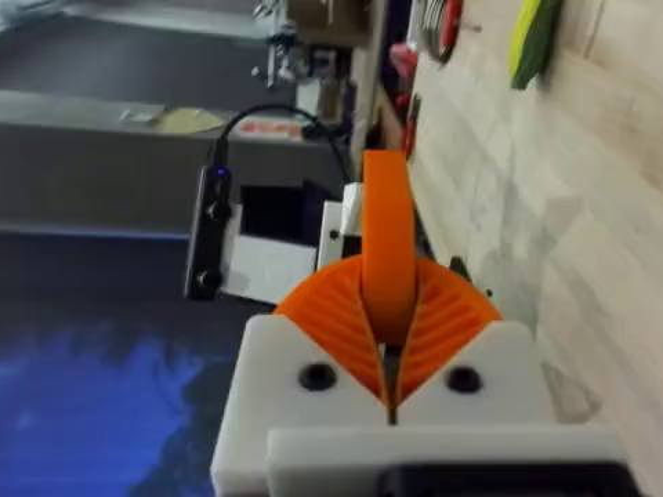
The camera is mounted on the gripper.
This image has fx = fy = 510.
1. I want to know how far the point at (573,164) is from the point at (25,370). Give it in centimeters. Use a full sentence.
The actual distance between the point at (573,164) and the point at (25,370) is close to 310.2 centimeters.
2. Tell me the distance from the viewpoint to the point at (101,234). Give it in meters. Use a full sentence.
The range from the camera to the point at (101,234) is 3.790 meters.
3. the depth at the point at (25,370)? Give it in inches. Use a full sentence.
Looking through the camera, the point at (25,370) is about 111.0 inches away.
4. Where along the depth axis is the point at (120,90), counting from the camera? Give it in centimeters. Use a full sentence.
The distance from the camera to the point at (120,90) is 412.0 centimeters.
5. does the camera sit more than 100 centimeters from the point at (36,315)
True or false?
True.
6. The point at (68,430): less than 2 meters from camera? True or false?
False.
